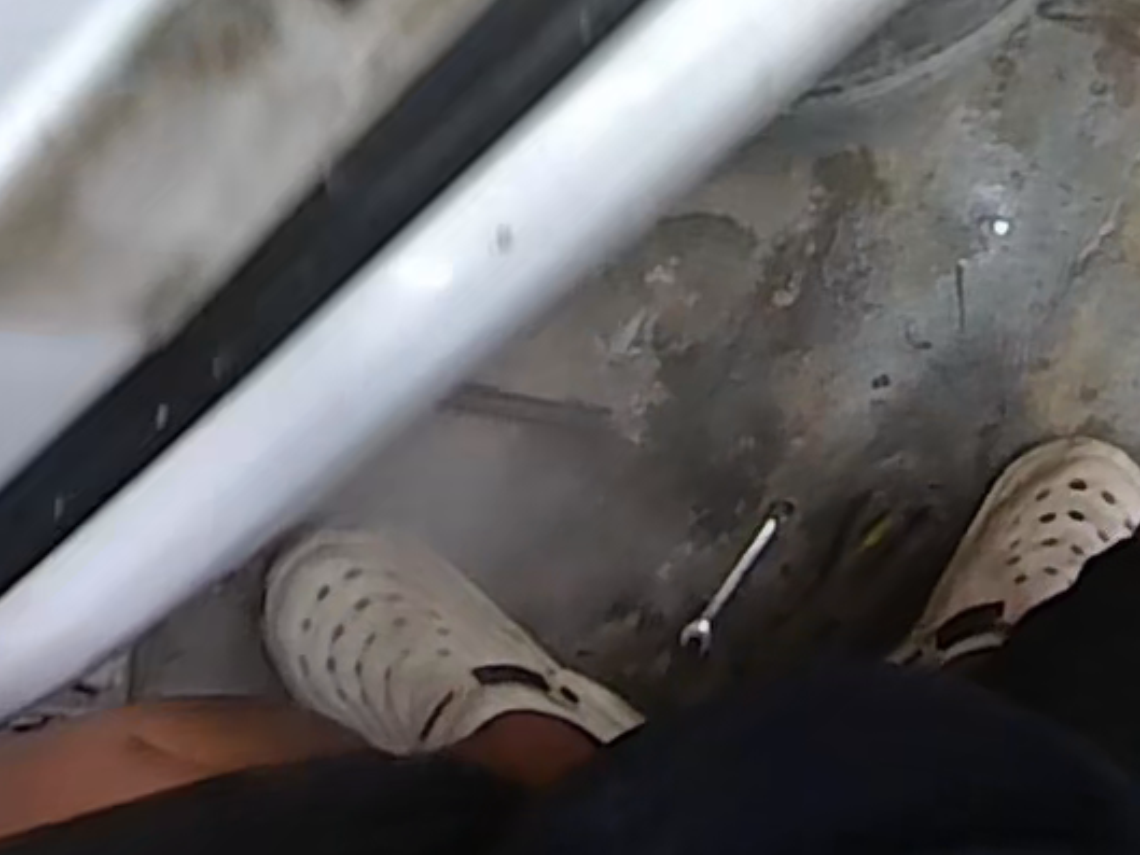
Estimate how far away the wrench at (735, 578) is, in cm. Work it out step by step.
Opposite edges: (780, 501), (688, 651)
True span parallel to the image plane ≈ 12.4 cm
Apparent span = √((780 - 688)² + (651 - 501)²) = 176 px
Focal length ≈ 1270 px
Depth = focal length × true span / apparent span = 1270 × 12.4 / 176 = 89.5 cm
